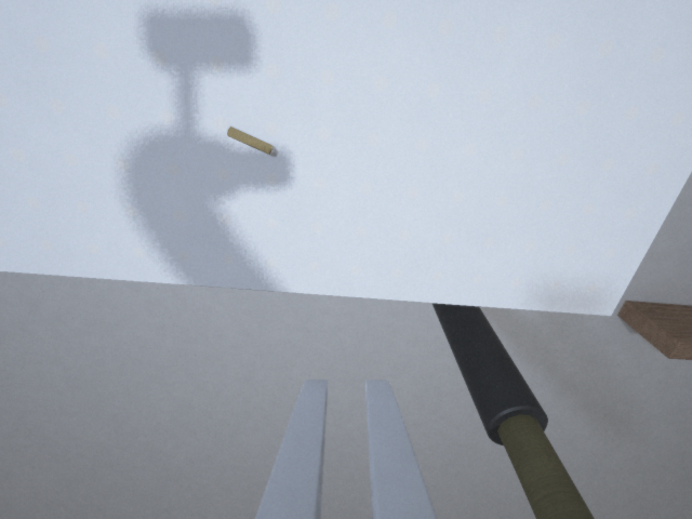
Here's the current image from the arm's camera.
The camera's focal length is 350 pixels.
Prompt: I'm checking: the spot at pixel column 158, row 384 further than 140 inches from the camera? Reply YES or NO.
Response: NO

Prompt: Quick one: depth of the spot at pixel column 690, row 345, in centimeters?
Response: 131.8 centimeters or so.

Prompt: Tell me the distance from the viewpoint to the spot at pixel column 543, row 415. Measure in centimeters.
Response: Approximately 50.8 centimeters.

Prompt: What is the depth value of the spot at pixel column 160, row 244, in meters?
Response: Roughly 0.388 meters.

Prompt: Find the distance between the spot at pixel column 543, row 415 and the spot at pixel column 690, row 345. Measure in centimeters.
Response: Straight line: 129.7 centimeters.

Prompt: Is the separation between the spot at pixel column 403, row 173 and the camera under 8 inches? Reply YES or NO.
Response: NO

